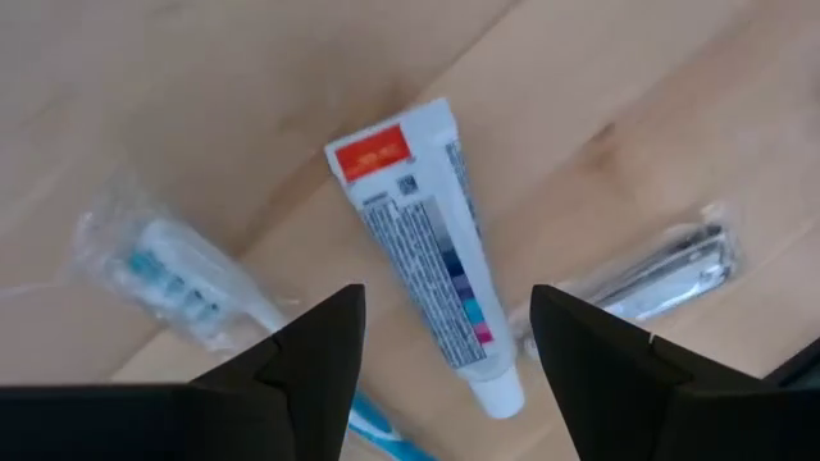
When passing the white toothpaste tube over to the wrapped metal clipper, does the object travel rightward in the photo?
1) yes
2) no
Answer:
1
Counting items across the picture from one side, which side, left or right, should you count from for the wrapped metal clipper to be counted before the white toothpaste tube?
1) left
2) right
Answer:
2
